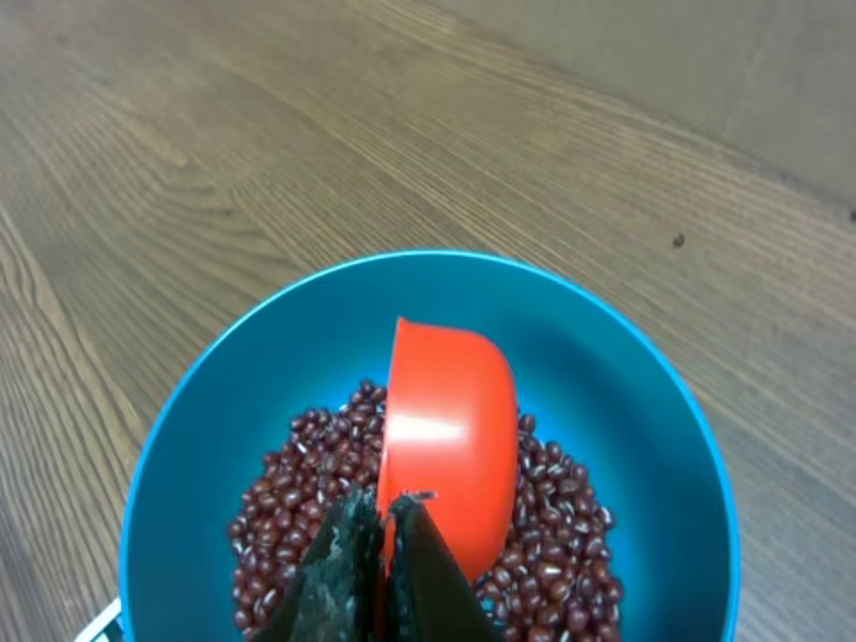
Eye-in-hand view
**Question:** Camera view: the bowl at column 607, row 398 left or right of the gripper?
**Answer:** right

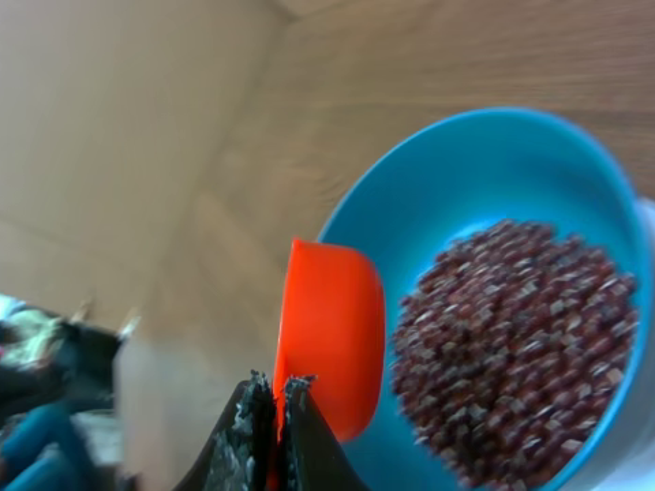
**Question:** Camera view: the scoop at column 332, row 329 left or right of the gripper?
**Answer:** right

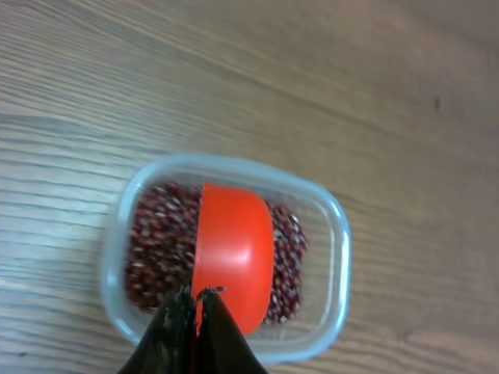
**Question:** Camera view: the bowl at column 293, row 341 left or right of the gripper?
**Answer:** right

